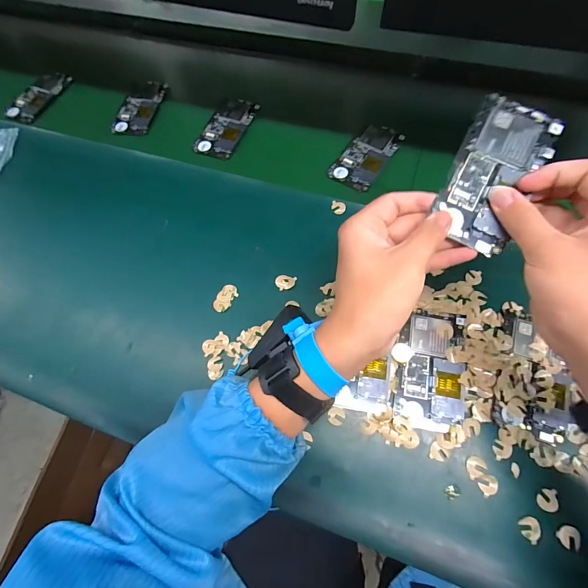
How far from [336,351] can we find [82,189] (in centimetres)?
45.9

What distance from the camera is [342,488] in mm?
316

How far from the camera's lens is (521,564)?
0.28 meters

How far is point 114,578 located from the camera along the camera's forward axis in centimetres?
22.8

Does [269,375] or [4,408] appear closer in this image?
[269,375]

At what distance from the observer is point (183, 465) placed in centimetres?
26.6

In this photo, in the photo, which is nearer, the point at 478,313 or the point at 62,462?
the point at 478,313

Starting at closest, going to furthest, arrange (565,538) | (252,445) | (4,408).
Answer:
(252,445) → (565,538) → (4,408)

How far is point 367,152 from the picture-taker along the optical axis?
1.578 ft

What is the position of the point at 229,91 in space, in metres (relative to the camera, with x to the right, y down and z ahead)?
(-0.140, -0.440, 0.713)

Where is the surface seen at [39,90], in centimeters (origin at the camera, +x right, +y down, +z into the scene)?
(-45.6, -36.4, 58.9)

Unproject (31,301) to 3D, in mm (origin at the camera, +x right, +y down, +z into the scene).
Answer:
(-339, 10, 424)

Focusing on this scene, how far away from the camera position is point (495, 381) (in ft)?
1.10

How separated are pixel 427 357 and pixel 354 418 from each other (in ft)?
0.33

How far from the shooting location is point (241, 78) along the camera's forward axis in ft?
2.37

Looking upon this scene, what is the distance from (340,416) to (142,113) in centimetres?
55.9

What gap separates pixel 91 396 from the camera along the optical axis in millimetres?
367

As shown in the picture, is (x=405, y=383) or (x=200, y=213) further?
(x=200, y=213)

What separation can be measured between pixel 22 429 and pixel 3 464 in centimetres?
10.8

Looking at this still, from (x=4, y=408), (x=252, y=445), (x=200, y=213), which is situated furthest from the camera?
(x=4, y=408)

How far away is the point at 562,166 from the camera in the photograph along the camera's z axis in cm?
24.5

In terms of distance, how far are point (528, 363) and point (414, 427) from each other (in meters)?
0.14

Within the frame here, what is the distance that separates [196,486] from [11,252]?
0.42 m
